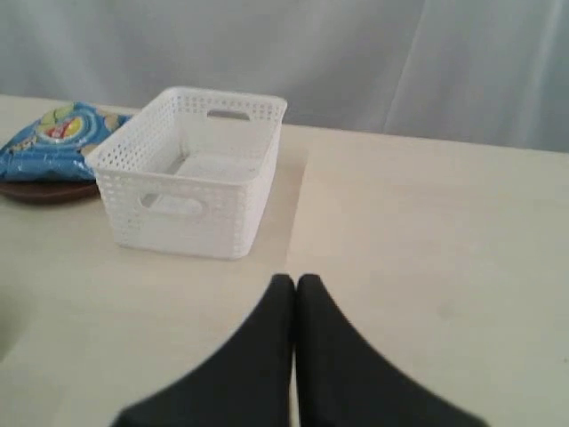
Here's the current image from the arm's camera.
[request] please estimate depth for point (239, 60)
Report lengths in centimeters. Number only.
[reply] 82.1
[request] From where the camera stands, is point (244, 264) or point (211, 372) closer?
[reply] point (211, 372)
[request] point (234, 93) further from lens than point (274, 52)
[reply] No
[request] Let me check the distance from point (274, 52) to point (244, 264). Report lengths in centimeters. Number only.
[reply] 52.4
